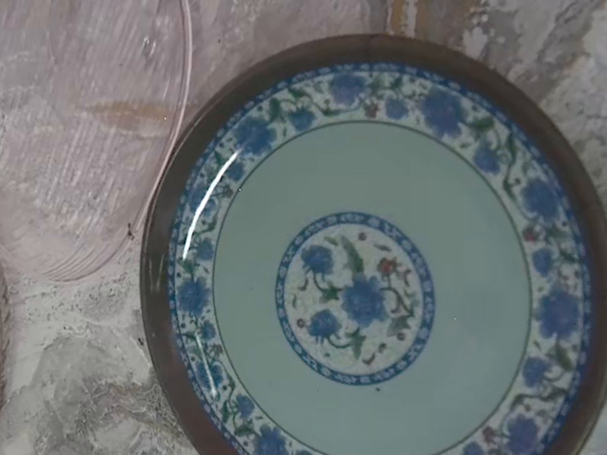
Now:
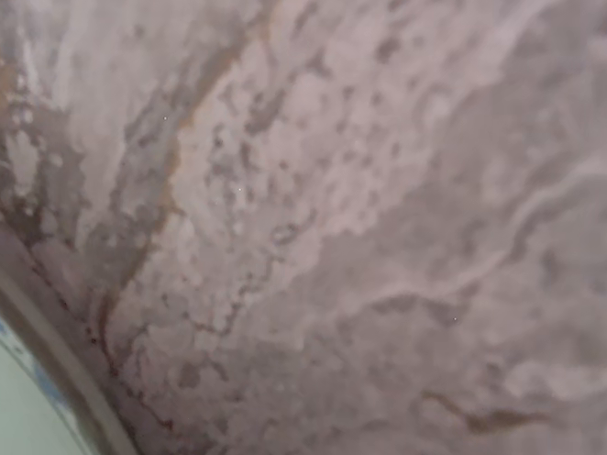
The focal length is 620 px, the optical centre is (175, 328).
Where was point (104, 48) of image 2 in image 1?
out of view
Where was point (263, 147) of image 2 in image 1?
out of view
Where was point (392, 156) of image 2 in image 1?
out of view
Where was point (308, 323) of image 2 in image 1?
out of view
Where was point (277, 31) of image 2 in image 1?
out of view
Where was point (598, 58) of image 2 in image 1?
out of view
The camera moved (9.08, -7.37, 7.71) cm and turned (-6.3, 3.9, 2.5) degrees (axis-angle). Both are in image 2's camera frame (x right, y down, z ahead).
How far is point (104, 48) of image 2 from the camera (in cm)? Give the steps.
Match in image 1: out of view, so can't triangulate
Estimated depth: about 7.8 cm
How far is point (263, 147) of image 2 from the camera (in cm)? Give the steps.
Match in image 1: out of view, so can't triangulate
Estimated depth: about 7.1 cm
